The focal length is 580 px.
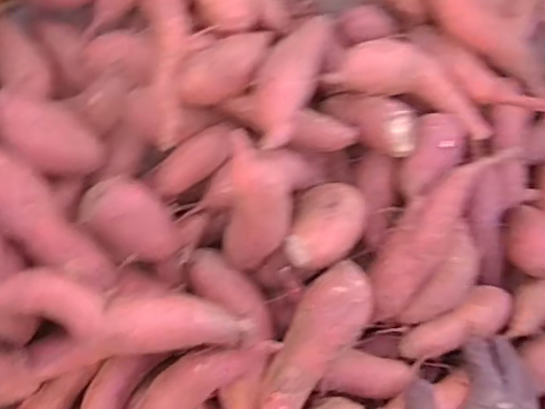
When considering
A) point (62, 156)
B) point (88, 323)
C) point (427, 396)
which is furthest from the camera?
point (427, 396)

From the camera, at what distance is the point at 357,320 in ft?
1.560

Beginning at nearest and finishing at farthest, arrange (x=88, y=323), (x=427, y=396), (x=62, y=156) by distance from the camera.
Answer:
(x=88, y=323) < (x=62, y=156) < (x=427, y=396)

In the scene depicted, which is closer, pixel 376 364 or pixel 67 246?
pixel 67 246

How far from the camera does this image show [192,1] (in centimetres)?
51.1

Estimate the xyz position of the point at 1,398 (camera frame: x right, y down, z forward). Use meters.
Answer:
(-0.256, 0.184, 0.519)

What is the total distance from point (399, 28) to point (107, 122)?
0.311 metres

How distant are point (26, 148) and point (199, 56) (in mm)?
158

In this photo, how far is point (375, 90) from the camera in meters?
0.527

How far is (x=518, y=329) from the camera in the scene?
1.824 ft

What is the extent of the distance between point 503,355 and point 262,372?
0.731ft

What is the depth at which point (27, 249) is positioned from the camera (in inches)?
17.70

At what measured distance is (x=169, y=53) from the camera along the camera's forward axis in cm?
46.2

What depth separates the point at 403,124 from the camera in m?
0.524

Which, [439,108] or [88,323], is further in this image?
[439,108]

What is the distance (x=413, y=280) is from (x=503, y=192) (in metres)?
0.136

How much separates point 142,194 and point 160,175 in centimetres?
3.6

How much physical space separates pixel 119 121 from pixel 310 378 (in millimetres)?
268

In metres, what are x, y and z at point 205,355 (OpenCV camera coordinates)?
(-0.054, 0.121, 0.456)

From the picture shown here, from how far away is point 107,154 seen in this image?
1.645 feet

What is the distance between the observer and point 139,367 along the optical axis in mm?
521

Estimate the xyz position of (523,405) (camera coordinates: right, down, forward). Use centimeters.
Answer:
(21.7, 17.6, 51.9)

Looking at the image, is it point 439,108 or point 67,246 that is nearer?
point 67,246
